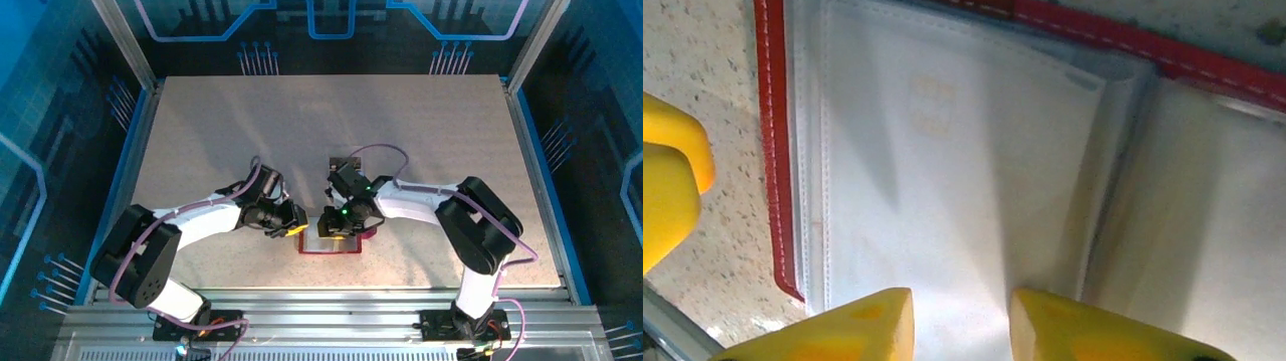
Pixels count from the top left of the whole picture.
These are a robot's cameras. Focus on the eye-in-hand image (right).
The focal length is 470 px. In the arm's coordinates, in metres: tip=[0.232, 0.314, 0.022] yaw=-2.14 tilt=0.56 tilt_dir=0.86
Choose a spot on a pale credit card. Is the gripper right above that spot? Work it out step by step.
Pale credit card: pixel (933, 109)
Going straight down, the gripper lands at: (977, 294)
Gap right in the picture: about -0.009 m
Gap up in the picture: about 0.040 m
Picture right, in the arm's axes = (cos(yaw), sin(yaw)) = (cos(-2.14), sin(-2.14)) = (-0.539, -0.842)
Picture up, in the arm's axes = (-sin(yaw), cos(yaw)) = (0.842, -0.539)
Move = gap right * picture right + gap up * picture up = -0.009 * (-0.539, -0.842) + 0.040 * (0.842, -0.539) = (0.039, -0.014) m
Goal = tip + move = (0.232, 0.314) + (0.039, -0.014) = (0.271, 0.300) m
Length of the move = sqrt(0.039^2 + (-0.014)^2) = 0.041 m
Lined up (within 0.02 m)? 0.041 >= 0.02, so no
